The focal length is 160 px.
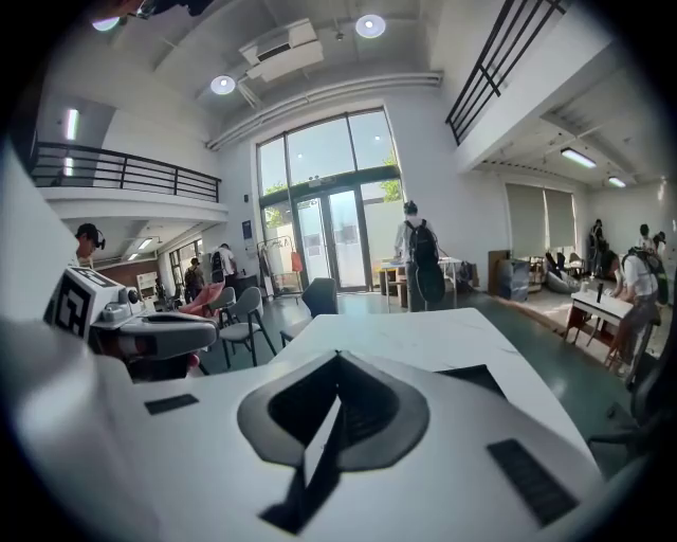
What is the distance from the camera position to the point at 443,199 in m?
2.774

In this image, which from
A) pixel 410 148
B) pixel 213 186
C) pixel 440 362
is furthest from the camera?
pixel 213 186

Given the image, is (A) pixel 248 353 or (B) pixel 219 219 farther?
(B) pixel 219 219

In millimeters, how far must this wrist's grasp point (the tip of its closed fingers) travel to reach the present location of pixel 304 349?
460

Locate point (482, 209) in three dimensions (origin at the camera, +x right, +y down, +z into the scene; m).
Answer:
(2.993, -1.359, 2.605)

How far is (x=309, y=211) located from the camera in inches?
142.31

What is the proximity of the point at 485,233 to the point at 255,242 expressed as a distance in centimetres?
528.8

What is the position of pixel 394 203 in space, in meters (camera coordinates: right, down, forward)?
(1.153, -1.525, 3.265)

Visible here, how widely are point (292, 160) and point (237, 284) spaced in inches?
133.87

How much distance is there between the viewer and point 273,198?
11.931ft

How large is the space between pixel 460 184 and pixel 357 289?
3260 millimetres

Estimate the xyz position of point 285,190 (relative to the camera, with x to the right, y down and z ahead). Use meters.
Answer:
(-1.384, -2.039, 3.549)

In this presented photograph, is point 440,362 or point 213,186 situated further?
point 213,186

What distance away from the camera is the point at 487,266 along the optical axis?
278.0cm

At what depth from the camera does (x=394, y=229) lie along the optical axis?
3355 mm

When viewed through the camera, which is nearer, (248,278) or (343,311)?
(343,311)

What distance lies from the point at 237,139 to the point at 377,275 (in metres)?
5.290

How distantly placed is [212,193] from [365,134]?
430.0 cm

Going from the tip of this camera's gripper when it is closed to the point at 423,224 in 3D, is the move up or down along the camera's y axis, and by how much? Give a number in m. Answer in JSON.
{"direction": "up", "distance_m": 0.642}

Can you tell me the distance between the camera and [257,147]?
350.6 centimetres

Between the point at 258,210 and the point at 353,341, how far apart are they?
4275 mm

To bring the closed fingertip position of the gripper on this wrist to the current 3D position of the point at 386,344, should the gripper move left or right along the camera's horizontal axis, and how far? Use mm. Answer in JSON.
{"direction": "right", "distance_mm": 152}

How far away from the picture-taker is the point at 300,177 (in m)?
3.507

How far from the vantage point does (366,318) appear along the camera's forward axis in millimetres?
685

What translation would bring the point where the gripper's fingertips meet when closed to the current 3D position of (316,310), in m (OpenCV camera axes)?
(-0.224, 0.298, 1.357)

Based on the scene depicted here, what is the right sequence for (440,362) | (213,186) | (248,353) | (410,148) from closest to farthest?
(440,362), (248,353), (410,148), (213,186)

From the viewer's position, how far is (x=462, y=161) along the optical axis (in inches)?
89.74
